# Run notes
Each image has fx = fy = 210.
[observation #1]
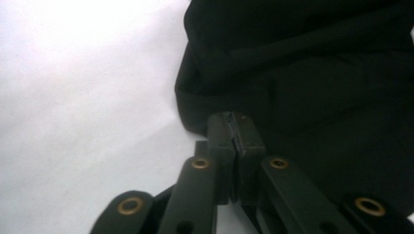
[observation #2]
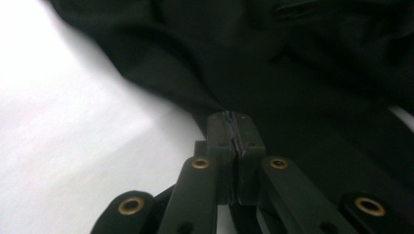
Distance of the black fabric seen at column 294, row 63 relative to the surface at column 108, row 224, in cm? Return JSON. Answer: {"estimate_cm": 18.5}
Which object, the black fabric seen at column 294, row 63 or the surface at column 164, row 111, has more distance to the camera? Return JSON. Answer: {"estimate": "black fabric seen at column 294, row 63"}
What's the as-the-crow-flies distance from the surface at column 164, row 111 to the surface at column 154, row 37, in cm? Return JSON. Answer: {"estimate_cm": 5.8}
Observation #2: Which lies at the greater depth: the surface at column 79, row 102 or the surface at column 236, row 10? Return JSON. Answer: {"estimate": "surface at column 236, row 10"}
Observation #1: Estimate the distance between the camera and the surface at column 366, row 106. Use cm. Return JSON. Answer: {"estimate_cm": 12.9}
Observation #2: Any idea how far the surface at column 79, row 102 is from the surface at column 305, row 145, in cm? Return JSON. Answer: {"estimate_cm": 15.9}
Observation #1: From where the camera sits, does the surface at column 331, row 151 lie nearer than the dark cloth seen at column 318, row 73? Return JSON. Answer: {"estimate": true}
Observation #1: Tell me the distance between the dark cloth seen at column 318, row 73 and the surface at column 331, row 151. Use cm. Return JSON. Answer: {"estimate_cm": 5.3}
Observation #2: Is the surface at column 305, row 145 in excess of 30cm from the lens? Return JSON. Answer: {"estimate": false}
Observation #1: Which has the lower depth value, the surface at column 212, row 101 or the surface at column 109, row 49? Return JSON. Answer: {"estimate": "surface at column 212, row 101"}
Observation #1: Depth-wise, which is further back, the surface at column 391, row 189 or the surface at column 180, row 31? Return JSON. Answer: {"estimate": "surface at column 180, row 31"}
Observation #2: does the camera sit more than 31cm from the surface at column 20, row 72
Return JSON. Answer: {"estimate": false}
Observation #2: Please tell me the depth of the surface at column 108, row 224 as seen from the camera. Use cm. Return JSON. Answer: {"estimate_cm": 5.1}
